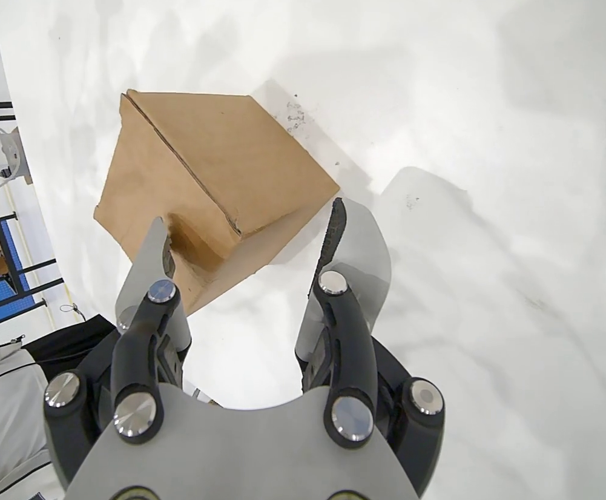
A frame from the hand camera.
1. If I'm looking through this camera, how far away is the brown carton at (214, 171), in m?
0.104 m
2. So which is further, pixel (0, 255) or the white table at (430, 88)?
Pixel (0, 255)
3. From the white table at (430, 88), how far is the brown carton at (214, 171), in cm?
9.4 cm
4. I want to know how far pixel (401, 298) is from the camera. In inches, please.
6.3 in
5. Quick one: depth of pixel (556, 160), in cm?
10.8 cm
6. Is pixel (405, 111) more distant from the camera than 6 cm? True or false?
True
